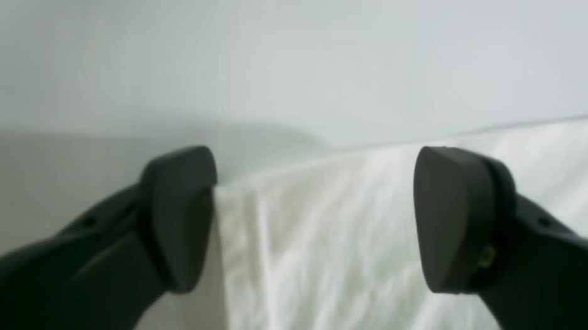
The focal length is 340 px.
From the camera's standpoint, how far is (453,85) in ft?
0.460

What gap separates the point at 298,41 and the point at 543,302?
0.112m

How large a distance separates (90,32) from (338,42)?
8.5cm

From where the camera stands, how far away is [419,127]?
0.136 meters

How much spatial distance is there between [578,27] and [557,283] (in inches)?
6.17

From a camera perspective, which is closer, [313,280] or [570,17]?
[313,280]

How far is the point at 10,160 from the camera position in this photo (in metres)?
0.112

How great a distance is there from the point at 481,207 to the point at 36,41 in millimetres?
138

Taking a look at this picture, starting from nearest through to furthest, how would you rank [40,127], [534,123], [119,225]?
[119,225] → [40,127] → [534,123]

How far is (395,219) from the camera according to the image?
129 millimetres

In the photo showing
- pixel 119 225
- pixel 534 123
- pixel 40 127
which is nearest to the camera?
pixel 119 225

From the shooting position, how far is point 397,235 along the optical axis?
0.420 ft

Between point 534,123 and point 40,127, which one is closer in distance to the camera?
point 40,127

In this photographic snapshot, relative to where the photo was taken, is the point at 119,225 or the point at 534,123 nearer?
the point at 119,225

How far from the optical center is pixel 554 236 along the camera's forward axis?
5.9cm

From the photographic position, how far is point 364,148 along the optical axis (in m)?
0.131

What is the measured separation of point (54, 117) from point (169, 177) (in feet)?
0.193

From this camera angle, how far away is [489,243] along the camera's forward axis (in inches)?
2.75

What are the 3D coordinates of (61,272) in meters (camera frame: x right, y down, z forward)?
(-0.039, 0.018, 0.060)

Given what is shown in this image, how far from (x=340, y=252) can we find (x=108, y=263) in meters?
0.078

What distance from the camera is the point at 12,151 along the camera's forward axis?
112 millimetres

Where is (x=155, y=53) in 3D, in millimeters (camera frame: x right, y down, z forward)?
(-46, -37, 122)

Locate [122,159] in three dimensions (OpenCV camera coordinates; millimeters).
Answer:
(-55, -1, 117)
